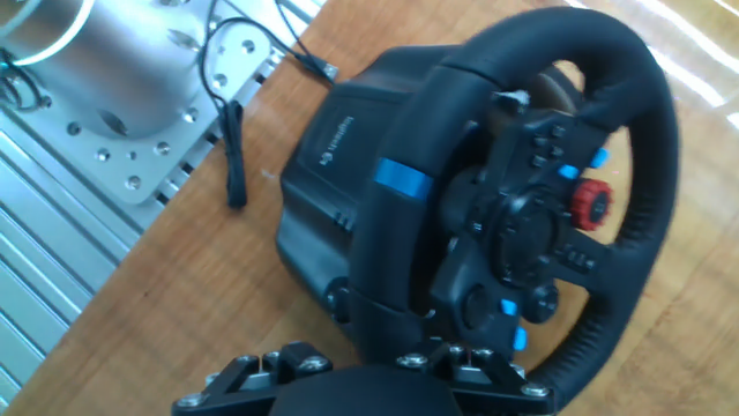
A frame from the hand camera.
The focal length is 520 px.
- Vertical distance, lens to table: 20 inches.
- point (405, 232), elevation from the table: 10 inches.
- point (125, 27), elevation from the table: 4 inches.
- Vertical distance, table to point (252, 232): 0 inches.
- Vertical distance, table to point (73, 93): 4 inches.
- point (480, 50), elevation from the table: 10 inches.
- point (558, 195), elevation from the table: 6 inches.
